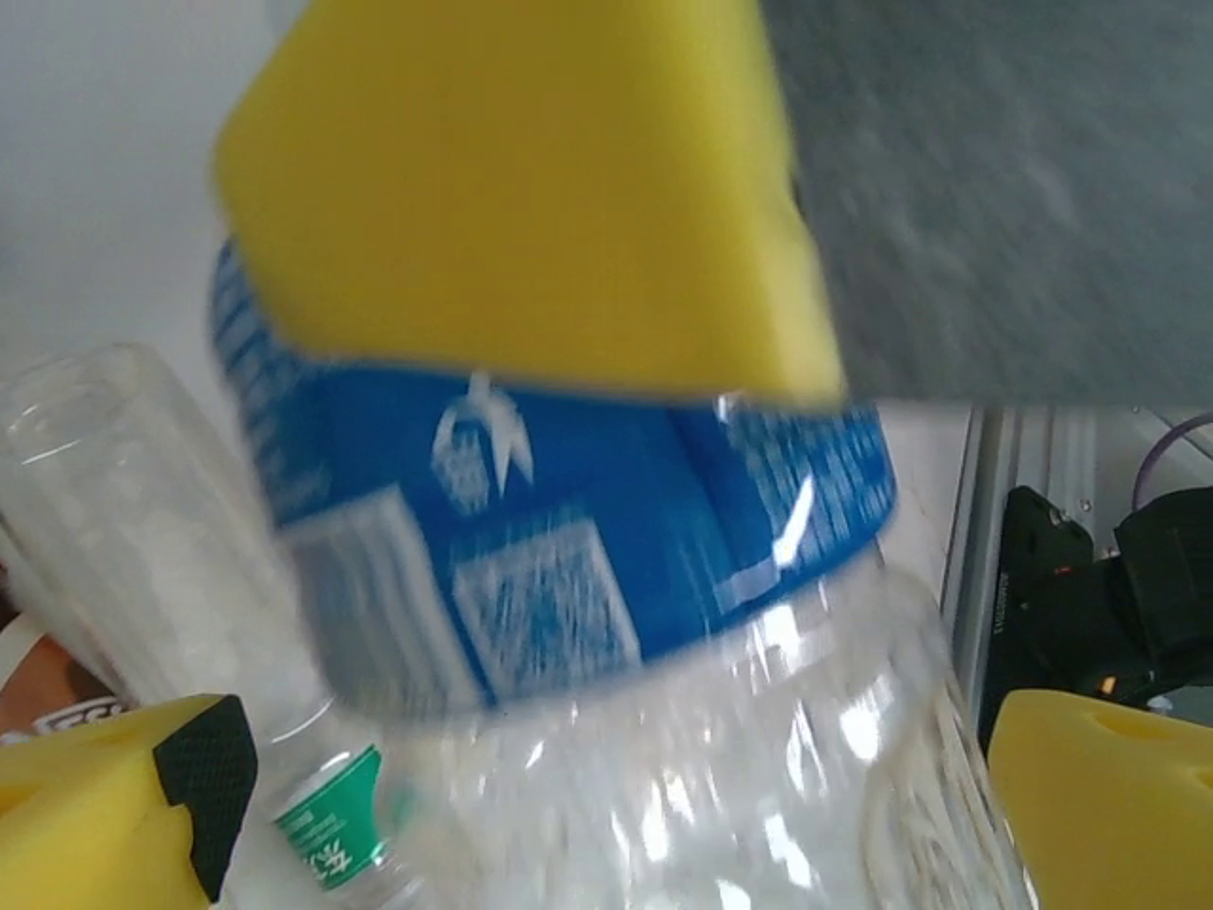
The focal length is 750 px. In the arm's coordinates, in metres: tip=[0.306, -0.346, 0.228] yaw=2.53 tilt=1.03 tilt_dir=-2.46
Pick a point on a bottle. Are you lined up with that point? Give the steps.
Bottle: at (630, 634)
Spot straight below the gripper: (395, 815)
Offset right in the picture ~ -0.020 m, ignoring height (the point only appears right of the landing spot because of the viewpoint)
Offset up in the picture ~ -0.002 m
Picture right, in the arm's axes = (cos(yaw), sin(yaw)) = (cos(2.53), sin(2.53)) = (-0.819, 0.574)
Picture up, in the arm's axes = (-sin(yaw), cos(yaw)) = (-0.574, -0.819)
Move = offset right * picture right + offset up * picture up = -0.020 * (-0.819, 0.574) + (-0.002) * (-0.574, -0.819) = (0.018, -0.010) m
Goal = tip + move = (0.306, -0.346) + (0.018, -0.010) = (0.324, -0.356) m
Length of the move = sqrt(0.018**2 + (-0.010)**2) = 0.021 m
Lined up (within 0.02 m)? 0.021 >= 0.02, so no
